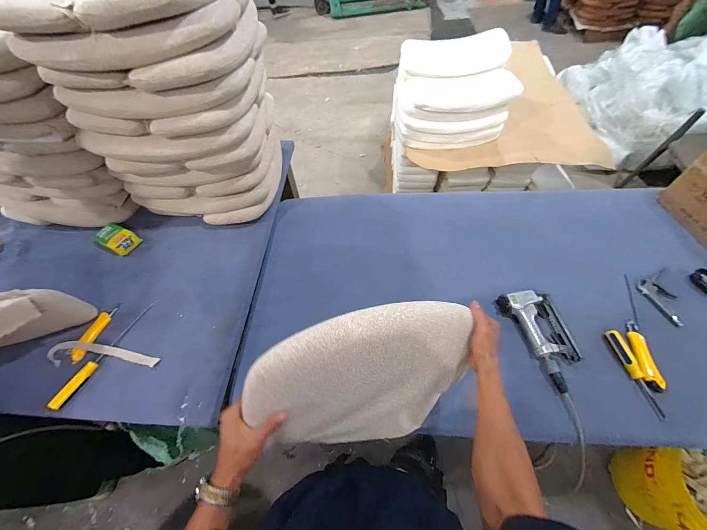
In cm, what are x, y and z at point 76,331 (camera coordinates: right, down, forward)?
(-76.6, 18.4, 82.4)

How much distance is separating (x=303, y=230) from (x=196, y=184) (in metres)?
0.355

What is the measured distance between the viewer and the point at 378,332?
47.8 centimetres

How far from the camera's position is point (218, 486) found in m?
0.414

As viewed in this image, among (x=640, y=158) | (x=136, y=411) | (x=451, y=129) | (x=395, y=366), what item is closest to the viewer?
(x=395, y=366)

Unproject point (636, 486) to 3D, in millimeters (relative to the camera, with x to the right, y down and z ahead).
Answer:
(1024, 803, 1077)

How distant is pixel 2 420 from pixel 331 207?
1.188 metres

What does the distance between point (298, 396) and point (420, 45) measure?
5.378 feet

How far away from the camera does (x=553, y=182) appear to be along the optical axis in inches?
63.88

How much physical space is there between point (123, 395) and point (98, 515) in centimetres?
108.1

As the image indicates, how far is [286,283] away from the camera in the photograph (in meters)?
0.944

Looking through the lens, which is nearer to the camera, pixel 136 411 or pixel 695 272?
pixel 136 411

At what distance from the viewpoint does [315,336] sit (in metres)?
0.442

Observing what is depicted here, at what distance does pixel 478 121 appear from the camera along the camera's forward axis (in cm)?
130.1

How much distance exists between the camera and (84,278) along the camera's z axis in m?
0.927

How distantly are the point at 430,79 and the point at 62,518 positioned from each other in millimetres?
2502

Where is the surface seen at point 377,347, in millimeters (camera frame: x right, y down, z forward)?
(40, 135, 486)

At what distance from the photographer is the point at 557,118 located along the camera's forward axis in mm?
1479

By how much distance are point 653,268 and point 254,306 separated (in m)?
1.153

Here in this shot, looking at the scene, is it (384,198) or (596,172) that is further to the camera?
(596,172)

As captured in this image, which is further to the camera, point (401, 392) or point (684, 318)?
point (684, 318)

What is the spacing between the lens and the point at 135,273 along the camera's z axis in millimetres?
940

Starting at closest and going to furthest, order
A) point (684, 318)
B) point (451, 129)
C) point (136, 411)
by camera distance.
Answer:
point (136, 411)
point (684, 318)
point (451, 129)
